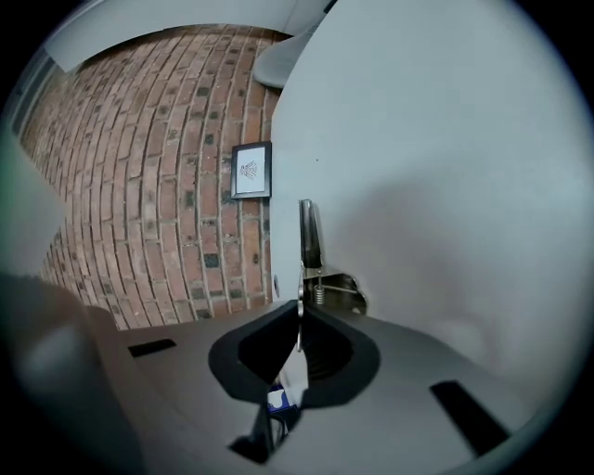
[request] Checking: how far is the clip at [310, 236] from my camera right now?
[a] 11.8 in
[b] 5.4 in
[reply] [b] 5.4 in
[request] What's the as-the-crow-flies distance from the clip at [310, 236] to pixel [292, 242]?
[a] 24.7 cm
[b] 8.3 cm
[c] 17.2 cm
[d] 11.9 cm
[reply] [b] 8.3 cm
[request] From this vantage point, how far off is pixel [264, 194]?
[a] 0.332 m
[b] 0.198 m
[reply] [a] 0.332 m
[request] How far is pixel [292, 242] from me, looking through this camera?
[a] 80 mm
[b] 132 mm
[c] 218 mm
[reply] [c] 218 mm
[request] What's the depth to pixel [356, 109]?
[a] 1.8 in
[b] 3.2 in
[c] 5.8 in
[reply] [b] 3.2 in
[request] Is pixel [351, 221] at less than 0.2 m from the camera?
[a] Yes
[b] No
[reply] [a] Yes
